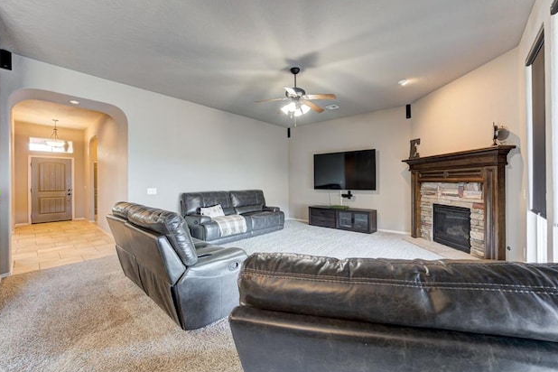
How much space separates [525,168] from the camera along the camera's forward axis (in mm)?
2816

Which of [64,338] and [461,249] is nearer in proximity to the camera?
[64,338]

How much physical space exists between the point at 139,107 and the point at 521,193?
5.72m

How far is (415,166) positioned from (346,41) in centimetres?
291

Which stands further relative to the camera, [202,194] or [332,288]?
[202,194]

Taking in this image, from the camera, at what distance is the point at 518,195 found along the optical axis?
2.96 metres

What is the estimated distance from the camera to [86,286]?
274cm

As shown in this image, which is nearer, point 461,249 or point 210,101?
point 461,249

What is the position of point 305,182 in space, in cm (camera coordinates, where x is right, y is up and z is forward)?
(77, 9, 689)

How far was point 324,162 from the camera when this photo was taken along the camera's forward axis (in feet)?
20.5

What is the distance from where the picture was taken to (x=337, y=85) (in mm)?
3993

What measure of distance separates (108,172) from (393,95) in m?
5.87

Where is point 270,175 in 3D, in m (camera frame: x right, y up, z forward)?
(-0.23, 0.29, 6.77)

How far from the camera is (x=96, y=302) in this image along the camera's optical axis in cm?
238

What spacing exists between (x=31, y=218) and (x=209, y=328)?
7.80 meters

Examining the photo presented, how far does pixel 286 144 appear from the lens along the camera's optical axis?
7.24 m

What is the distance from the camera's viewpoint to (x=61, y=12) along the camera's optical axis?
7.60ft

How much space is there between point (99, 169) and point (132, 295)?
4.48 meters

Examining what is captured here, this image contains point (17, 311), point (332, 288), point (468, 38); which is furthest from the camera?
point (468, 38)

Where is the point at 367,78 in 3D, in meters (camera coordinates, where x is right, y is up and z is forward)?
(1.38, 1.67, 3.72)

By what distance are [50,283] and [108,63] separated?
112 inches

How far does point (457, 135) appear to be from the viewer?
381 centimetres

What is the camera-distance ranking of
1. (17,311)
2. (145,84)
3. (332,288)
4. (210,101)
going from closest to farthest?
(332,288), (17,311), (145,84), (210,101)
